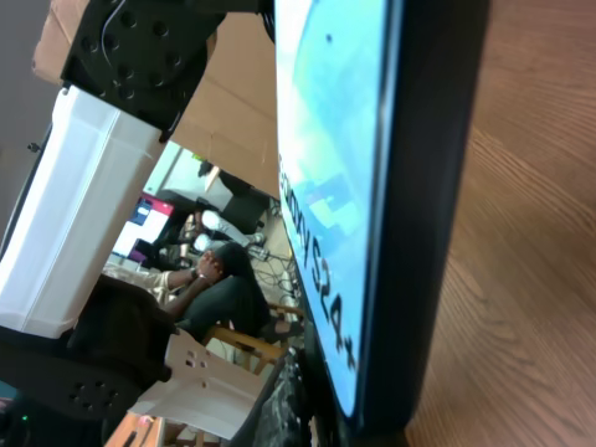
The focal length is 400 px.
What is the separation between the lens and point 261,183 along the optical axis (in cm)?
89.2

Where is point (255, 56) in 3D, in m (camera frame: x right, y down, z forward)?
(-0.078, -0.312, 0.758)

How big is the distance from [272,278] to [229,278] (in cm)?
120.3

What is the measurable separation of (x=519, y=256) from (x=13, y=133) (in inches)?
157.88

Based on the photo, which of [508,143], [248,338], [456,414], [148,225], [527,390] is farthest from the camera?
[148,225]

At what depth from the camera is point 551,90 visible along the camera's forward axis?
1.819 ft

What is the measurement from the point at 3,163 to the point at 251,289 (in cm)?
286.3

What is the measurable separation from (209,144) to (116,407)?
1.923 feet

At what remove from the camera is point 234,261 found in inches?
80.83

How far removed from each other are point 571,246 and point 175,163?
3.740m

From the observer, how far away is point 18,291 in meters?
0.276

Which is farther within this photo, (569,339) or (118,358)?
(569,339)

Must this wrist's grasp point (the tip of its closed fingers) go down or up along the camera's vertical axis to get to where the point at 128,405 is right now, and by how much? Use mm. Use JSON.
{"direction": "down", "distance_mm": 106}

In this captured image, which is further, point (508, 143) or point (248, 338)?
point (248, 338)

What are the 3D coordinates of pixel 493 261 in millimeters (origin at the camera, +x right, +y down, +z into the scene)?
(262, 51, 518)

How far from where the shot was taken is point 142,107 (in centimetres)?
22.0

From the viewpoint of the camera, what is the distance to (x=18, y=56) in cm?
326.5

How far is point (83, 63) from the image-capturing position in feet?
0.685

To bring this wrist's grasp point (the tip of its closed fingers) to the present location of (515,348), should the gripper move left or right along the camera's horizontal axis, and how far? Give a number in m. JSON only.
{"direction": "right", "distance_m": 0.241}

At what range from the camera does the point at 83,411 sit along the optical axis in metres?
0.320

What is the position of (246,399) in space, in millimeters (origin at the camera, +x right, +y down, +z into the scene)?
(-48, 166, 386)

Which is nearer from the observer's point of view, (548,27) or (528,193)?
(528,193)

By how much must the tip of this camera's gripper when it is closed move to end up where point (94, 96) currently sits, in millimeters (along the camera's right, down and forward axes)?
(-114, -102, 125)

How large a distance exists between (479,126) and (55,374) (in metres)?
0.662

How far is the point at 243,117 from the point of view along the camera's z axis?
80.9cm

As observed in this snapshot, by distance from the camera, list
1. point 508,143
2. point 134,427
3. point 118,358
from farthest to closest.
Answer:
point 134,427 → point 508,143 → point 118,358

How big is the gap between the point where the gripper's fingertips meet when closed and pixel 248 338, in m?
1.885
